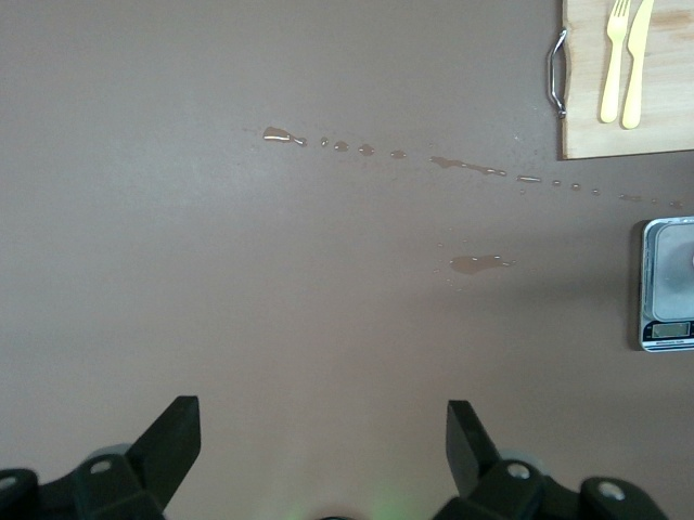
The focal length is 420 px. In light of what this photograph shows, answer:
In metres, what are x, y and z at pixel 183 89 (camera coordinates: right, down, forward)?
(-0.238, -0.251, 0.597)

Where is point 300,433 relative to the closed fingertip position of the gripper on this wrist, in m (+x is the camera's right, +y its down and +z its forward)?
(-0.071, 0.215, 0.521)

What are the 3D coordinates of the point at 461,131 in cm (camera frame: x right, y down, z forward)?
(16.0, -19.2, 60.3)

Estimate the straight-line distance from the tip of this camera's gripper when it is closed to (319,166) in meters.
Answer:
0.496

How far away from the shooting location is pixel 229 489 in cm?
70.5

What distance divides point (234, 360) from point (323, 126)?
0.385 m

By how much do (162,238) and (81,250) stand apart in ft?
0.418

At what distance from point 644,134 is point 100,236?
808mm

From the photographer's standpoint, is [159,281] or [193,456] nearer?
[193,456]

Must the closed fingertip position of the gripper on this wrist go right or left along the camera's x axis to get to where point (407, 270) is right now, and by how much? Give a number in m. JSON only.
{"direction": "right", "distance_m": 0.096}

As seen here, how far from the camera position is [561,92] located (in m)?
0.586

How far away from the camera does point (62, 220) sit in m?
0.631

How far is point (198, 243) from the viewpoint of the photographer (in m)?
0.635

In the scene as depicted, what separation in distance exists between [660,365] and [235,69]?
78.7cm

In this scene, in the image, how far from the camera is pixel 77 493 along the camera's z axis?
0.097 meters

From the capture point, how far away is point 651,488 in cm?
69.3

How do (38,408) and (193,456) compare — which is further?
(38,408)

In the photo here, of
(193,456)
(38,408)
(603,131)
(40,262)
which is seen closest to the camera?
(193,456)

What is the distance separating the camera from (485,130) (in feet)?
1.975

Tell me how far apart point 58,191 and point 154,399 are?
0.354 metres

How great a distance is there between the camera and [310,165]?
2.014 ft

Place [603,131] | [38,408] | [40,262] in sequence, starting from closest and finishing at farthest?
[603,131] → [40,262] → [38,408]

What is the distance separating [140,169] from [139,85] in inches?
4.68

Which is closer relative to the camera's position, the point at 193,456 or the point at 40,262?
the point at 193,456

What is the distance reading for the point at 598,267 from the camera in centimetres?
63.3

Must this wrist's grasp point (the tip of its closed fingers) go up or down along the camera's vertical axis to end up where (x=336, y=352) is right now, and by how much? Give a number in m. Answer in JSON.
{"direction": "down", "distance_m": 0.076}

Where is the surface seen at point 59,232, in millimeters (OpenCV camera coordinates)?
(-444, -49, 634)
